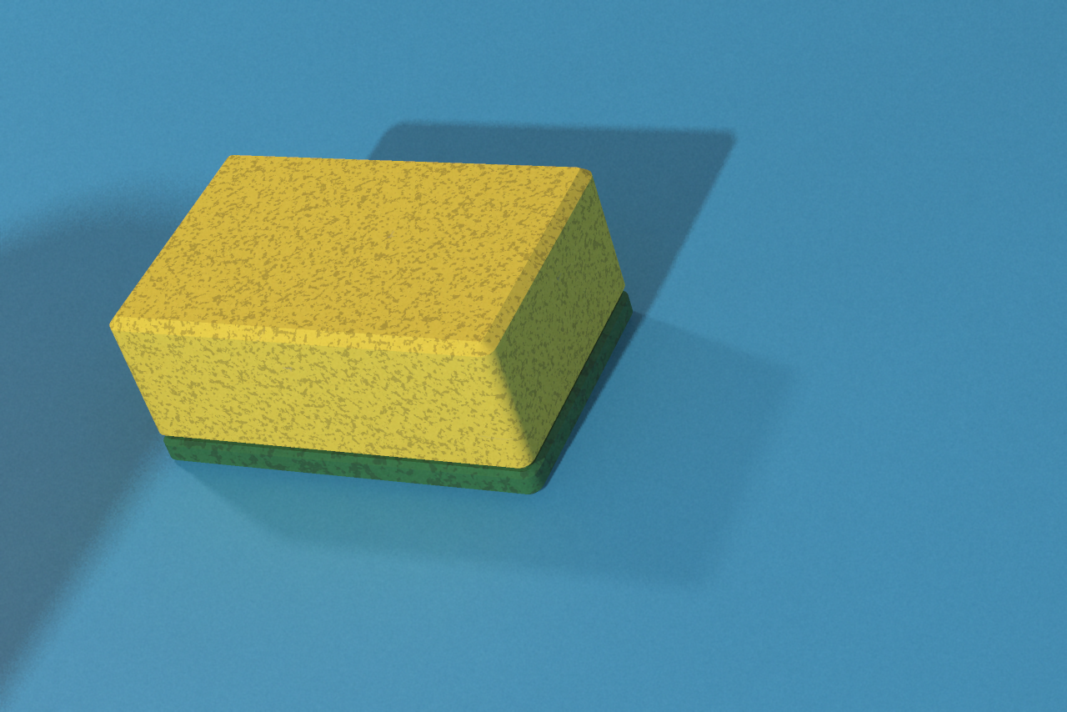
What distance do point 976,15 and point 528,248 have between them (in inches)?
5.69

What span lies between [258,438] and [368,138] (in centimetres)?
11.3

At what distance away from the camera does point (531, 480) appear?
1.608 feet

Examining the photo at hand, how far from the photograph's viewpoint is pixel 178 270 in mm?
512

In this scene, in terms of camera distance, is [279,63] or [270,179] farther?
[279,63]

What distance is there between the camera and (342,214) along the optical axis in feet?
1.680

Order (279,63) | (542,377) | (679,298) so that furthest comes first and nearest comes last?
(279,63) > (679,298) > (542,377)

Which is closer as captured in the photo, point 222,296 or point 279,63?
point 222,296

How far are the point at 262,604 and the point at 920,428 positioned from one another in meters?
0.129

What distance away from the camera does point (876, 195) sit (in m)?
0.536

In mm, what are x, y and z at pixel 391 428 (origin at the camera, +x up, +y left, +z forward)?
(-14, 27, 494)

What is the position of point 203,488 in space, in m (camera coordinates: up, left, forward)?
(-0.027, 0.067, 0.520)

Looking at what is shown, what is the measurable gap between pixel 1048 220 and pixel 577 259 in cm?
9.6

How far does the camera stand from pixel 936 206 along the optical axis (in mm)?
528

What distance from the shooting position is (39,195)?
618 millimetres

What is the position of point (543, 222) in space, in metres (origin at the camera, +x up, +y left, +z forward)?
(0.026, -0.002, 0.493)

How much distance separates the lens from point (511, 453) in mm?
486

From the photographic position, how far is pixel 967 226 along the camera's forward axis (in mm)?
521

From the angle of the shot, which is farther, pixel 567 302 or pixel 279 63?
pixel 279 63

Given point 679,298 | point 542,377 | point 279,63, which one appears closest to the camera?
point 542,377

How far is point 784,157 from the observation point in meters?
0.554

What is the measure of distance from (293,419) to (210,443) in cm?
2.5
